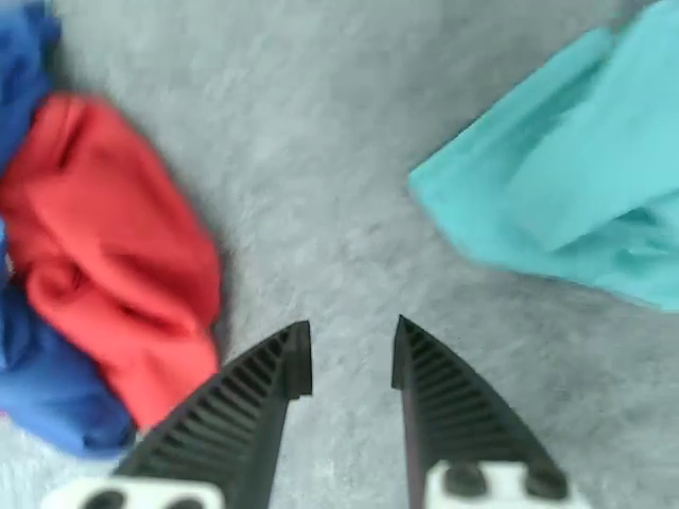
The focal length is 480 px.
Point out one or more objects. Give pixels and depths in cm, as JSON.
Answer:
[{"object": "red shirt", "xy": [117, 265], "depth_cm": 19.5}, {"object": "blue shirt", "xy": [53, 392], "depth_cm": 19.4}]

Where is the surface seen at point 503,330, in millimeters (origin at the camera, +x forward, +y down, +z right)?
(250, 39, 86)

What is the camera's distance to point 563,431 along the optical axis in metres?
0.257

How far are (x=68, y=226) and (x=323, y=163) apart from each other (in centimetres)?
11.8

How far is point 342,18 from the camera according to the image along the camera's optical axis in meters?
0.232

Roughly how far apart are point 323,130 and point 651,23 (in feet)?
0.481

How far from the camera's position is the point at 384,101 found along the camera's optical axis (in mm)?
237

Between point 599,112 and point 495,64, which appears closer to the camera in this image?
point 599,112

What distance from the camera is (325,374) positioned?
25.9 cm

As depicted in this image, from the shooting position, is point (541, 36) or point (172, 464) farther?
point (541, 36)

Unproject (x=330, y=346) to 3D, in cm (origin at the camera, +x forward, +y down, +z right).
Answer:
(25.7, 4.8, -0.4)

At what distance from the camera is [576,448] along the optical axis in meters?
0.258

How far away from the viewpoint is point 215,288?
24.2 centimetres

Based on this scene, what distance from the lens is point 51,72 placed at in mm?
244

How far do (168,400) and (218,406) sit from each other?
14.9 cm

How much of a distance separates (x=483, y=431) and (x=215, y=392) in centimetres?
5.4

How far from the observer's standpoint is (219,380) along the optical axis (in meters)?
0.105
